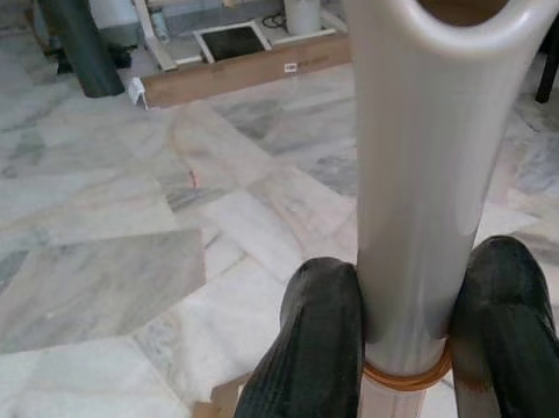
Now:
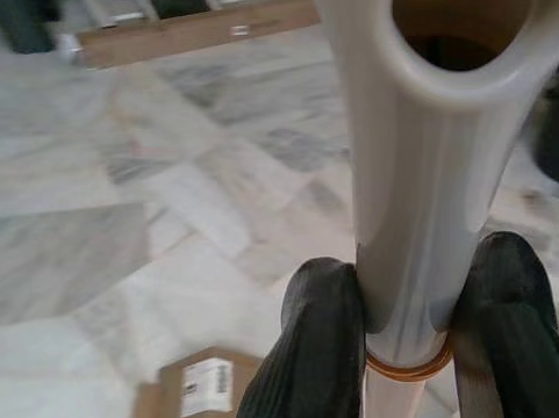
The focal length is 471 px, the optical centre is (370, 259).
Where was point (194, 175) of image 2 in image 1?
[247, 202]
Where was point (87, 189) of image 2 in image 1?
[148, 217]
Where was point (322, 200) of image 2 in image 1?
hidden
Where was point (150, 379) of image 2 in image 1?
[204, 398]
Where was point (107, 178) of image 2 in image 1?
[167, 206]
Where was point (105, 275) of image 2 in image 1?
[163, 297]
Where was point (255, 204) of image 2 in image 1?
[305, 228]
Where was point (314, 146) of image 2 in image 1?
hidden
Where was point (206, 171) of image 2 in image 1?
[258, 197]
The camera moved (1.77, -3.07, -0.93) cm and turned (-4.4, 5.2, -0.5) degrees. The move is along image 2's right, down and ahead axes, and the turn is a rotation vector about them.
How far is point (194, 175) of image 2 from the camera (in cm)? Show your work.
Match in image 1: (247, 202)
Lens distortion: small
Without the rotation = (247, 202) rotated by (4.4, -5.2, 0.5) degrees = (199, 161)
Shift in y = 161 - 175 = -14 px
Pixels from centre = 161 - 259 = -98 px
Depth = (focal length · move down - pixels from centre · move ahead) / shift = (471 · (-3.07) - (-98) · (-0.93)) / (-14) = (-1445.97 - 91.14) / (-14) = -1537.11 / (-14) = 109.8 cm
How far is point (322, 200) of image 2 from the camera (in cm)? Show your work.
Match in image 1: hidden, so can't triangulate
Depth ≈ 109.8 cm
